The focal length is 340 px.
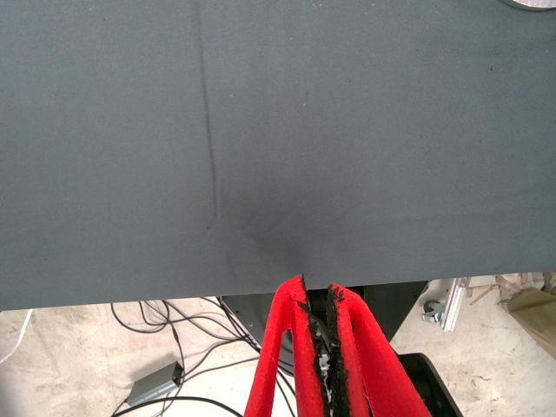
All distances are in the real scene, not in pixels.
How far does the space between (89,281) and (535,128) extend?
39.6 centimetres

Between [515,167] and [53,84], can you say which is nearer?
[53,84]

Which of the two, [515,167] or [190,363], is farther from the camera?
[190,363]

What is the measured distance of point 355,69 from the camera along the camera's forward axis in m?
0.25

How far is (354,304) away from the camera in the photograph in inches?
3.81

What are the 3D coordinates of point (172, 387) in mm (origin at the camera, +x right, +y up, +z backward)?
(-447, -700, -1350)

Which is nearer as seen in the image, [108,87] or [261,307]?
[108,87]

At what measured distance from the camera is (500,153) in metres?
0.29

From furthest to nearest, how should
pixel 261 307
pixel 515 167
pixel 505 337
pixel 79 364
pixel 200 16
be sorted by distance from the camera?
pixel 505 337 > pixel 79 364 > pixel 261 307 > pixel 515 167 > pixel 200 16

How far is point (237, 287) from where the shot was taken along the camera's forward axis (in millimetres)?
299

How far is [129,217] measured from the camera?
0.881 feet

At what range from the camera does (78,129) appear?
0.800ft

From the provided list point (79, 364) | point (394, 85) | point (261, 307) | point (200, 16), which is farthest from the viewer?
point (79, 364)

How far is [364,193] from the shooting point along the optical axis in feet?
0.93

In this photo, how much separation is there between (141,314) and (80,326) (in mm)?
253

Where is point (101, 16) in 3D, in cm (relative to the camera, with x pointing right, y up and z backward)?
(-12.2, 13.1, -22.4)

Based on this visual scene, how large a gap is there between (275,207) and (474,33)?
0.660ft

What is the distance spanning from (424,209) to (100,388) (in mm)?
1671

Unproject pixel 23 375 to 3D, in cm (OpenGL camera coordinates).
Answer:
(-108.6, -68.2, -140.5)

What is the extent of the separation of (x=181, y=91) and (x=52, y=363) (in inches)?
64.08

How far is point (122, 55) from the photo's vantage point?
23.2cm

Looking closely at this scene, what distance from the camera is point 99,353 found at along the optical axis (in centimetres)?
139.8

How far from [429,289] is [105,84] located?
1.50 meters
